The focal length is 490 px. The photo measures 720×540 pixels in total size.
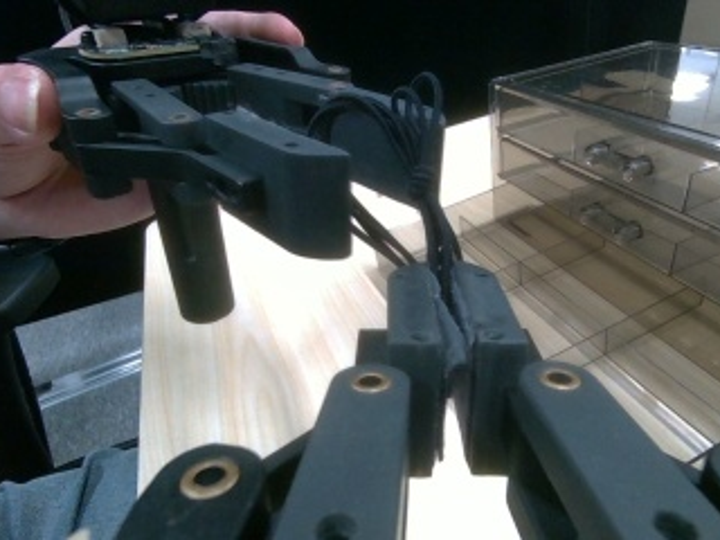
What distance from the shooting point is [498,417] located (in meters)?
0.08

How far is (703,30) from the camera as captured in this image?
1.84 metres

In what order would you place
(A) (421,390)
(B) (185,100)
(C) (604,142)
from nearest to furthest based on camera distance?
(A) (421,390)
(B) (185,100)
(C) (604,142)

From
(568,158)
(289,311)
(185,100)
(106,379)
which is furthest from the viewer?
(106,379)

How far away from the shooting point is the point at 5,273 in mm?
372

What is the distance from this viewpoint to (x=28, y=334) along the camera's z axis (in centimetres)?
161.8

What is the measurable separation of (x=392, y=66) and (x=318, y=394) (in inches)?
44.78

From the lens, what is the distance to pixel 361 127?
0.388ft

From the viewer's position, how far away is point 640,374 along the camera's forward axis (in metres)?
0.23

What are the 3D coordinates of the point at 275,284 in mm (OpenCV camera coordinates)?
(-61, 11, 362)

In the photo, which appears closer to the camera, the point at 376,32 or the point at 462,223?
the point at 462,223

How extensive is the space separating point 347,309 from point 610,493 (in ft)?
0.90

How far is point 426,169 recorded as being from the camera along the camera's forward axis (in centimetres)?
9.9

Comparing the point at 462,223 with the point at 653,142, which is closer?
the point at 653,142

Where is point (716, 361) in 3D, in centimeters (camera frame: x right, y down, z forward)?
(17.0, 4.4, 22.1)

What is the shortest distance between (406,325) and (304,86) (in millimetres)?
97

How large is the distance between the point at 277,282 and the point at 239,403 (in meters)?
0.11

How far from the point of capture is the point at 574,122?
25.2 cm

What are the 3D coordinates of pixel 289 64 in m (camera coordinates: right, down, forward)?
(-0.024, -0.071, 0.170)

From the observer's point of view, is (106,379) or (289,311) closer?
(289,311)

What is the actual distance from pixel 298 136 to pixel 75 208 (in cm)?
17.3

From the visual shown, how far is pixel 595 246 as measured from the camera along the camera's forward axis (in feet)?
1.03

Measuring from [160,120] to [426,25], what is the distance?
1.25 meters
